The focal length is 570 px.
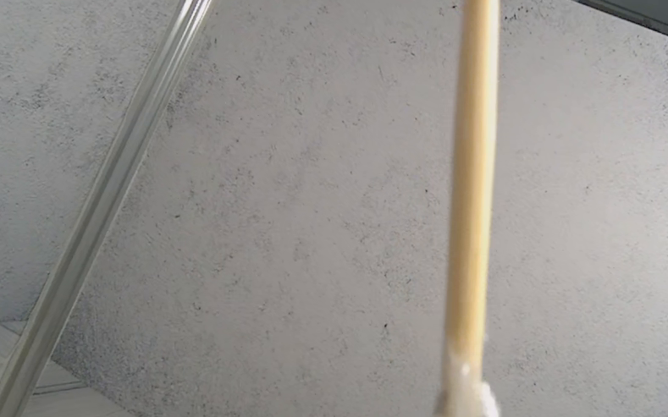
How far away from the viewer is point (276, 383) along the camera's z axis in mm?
788

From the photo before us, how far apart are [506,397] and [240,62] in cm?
55.5

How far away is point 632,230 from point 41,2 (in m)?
0.72

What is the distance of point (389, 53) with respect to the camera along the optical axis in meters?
0.76

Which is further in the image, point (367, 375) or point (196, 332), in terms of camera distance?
point (196, 332)

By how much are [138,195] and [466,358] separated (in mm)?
850

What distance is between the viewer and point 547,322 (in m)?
0.66

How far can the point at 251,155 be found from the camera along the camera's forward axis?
2.692 feet

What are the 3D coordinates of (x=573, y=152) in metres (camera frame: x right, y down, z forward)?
(0.300, -0.064, 0.660)

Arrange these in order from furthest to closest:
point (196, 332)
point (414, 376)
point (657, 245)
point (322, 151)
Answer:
point (196, 332) > point (322, 151) > point (414, 376) > point (657, 245)

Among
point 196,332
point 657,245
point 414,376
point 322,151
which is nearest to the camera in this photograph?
point 657,245

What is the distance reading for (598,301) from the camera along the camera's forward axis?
642 mm

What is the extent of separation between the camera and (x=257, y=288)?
805mm

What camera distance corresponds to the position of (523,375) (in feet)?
2.20

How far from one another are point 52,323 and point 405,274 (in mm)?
494

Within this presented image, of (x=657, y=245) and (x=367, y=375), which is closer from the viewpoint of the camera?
(x=657, y=245)

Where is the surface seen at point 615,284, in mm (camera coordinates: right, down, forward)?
(338, 85, 636)

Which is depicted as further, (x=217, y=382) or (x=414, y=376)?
(x=217, y=382)

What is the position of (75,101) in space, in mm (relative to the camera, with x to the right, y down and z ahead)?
(-323, -133, 802)

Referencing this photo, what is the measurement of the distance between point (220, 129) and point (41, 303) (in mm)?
324

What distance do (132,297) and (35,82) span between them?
29.9 cm

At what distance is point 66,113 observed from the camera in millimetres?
798

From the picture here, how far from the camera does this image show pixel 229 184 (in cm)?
83.0
